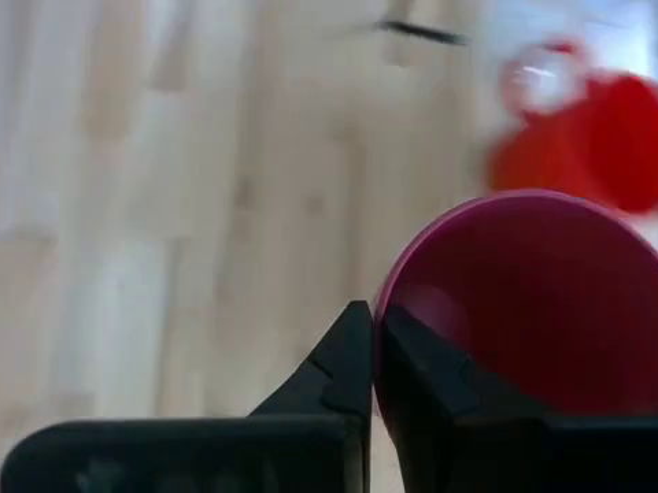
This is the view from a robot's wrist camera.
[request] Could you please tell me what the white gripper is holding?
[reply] The gripper is actually black, and it is holding a dark pink cup by its rim.
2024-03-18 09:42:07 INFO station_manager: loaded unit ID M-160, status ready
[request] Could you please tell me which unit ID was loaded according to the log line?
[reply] Unit ID M-160.
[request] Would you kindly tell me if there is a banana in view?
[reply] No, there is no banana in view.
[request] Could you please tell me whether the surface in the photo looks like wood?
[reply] Yes, the surface has a light wood-grain look.
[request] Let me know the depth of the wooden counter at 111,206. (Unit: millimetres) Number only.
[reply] 384
